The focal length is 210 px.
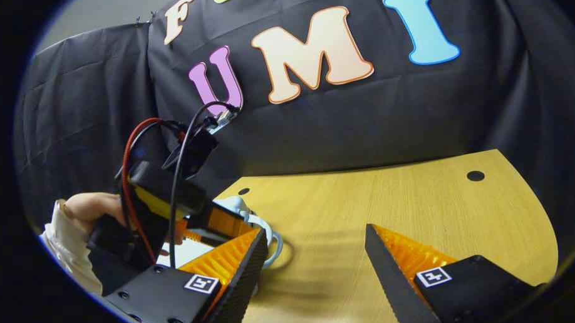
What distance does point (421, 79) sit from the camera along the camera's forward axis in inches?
18.53

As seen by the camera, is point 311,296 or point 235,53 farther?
point 235,53

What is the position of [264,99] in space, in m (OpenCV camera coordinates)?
(-0.091, -0.258, 0.715)

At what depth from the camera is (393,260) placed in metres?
0.091

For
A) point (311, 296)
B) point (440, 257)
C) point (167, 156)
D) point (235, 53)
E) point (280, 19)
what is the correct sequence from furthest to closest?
point (167, 156)
point (235, 53)
point (280, 19)
point (311, 296)
point (440, 257)

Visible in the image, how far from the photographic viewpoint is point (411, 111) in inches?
20.83

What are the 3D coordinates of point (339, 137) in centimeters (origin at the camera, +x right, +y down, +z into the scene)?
(17.7, -9.3, 67.6)

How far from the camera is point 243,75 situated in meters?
0.702

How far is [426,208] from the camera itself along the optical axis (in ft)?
1.349

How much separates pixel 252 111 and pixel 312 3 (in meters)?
0.524

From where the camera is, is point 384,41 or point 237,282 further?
point 384,41

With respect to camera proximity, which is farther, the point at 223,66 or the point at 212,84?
the point at 212,84

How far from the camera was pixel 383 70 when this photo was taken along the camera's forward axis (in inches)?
20.09

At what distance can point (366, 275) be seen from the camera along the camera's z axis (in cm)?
31.9

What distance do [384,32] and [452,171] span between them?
1.798ft

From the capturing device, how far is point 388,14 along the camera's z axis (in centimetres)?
41.5

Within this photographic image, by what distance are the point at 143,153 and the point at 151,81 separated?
1.647ft

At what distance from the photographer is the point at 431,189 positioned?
18.05 inches

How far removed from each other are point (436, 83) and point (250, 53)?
66.2cm

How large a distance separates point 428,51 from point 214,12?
0.892 meters

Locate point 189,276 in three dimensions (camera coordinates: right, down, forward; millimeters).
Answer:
(-51, 66, 76)

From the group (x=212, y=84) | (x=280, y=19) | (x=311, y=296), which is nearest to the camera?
(x=311, y=296)

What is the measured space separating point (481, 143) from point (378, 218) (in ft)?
1.657
